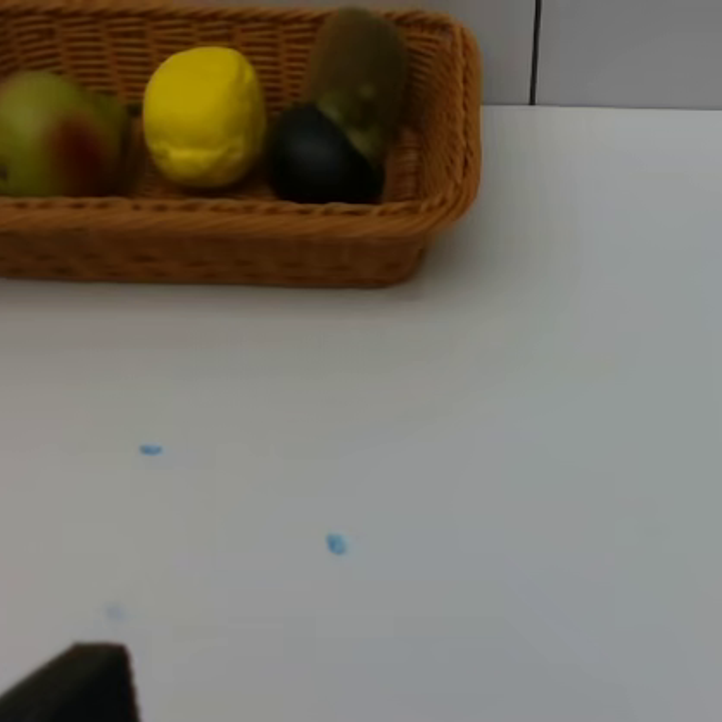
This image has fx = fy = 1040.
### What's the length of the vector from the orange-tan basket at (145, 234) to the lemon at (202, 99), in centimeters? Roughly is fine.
approx 9 centimeters

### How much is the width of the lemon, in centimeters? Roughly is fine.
About 6 centimeters, judging by the image.

